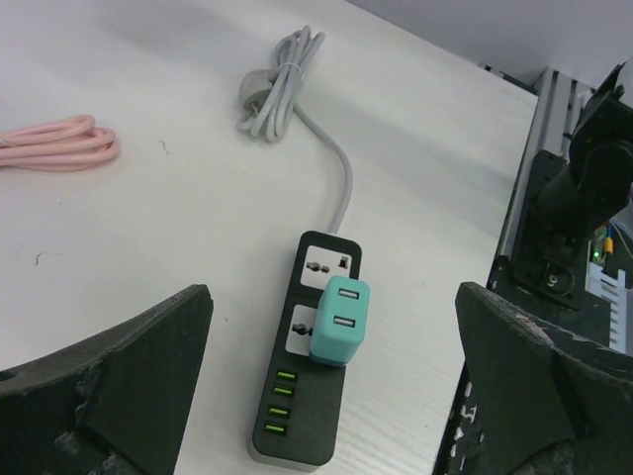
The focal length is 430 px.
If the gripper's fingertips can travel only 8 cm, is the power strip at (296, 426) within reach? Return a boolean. false
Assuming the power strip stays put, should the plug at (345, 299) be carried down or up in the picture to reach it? down
